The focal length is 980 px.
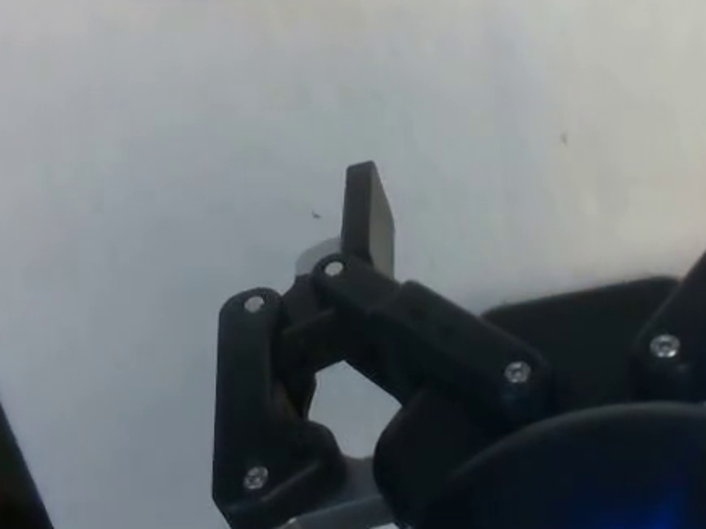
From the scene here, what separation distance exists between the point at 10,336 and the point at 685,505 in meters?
0.431

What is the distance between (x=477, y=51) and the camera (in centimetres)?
40.2

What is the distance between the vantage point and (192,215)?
0.448 m

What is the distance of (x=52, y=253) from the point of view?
46.4 centimetres

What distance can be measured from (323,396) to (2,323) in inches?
6.23

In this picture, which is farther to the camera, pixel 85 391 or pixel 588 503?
pixel 85 391

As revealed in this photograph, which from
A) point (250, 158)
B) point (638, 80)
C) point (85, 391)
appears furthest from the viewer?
point (85, 391)

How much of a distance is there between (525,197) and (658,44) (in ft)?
0.272

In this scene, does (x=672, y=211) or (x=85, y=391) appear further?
(x=85, y=391)

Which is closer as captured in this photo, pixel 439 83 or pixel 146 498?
pixel 439 83

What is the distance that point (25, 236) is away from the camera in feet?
1.512

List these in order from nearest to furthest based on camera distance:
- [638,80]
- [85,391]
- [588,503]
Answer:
[588,503] → [638,80] → [85,391]

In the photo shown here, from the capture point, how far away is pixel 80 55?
0.419 metres

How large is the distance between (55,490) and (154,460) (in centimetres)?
6.0

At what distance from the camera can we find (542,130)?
1.361 ft

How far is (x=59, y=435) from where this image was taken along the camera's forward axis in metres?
0.513

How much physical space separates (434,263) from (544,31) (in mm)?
114

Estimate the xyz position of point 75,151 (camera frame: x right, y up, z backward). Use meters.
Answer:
(-0.121, 0.049, -0.439)

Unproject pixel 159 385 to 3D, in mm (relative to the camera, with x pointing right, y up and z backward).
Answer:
(-96, -60, -493)

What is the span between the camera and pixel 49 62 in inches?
16.58

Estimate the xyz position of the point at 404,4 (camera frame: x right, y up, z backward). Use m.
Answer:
(0.021, 0.104, -0.396)

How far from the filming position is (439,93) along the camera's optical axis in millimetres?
411

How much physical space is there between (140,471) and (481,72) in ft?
0.896
